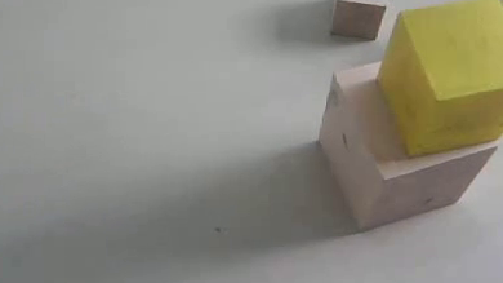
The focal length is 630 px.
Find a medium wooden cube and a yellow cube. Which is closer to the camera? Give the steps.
Medium wooden cube: at (387, 185), depth ~ 37.3 cm
Yellow cube: at (459, 75), depth ~ 32.3 cm
Compare the depths: 32.3 < 37.3
Closer: yellow cube
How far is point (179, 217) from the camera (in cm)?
43.0
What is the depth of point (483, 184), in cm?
46.3
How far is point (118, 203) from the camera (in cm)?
43.1
